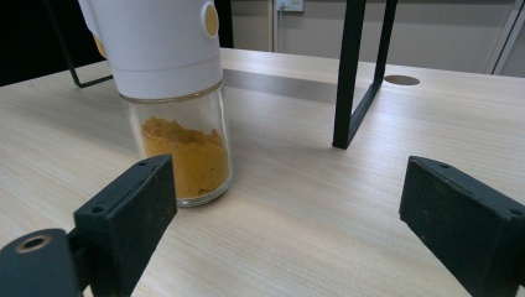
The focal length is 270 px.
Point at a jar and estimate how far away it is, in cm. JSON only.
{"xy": [180, 124], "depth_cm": 16.8}
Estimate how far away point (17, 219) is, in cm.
19.4
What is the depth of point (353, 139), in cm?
28.0
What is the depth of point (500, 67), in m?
1.099
